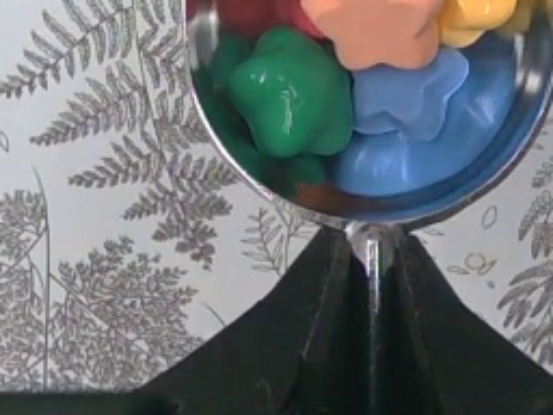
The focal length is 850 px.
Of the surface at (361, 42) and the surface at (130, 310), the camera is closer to the surface at (361, 42).
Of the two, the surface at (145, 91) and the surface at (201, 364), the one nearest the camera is the surface at (201, 364).
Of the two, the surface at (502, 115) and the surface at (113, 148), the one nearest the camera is the surface at (502, 115).
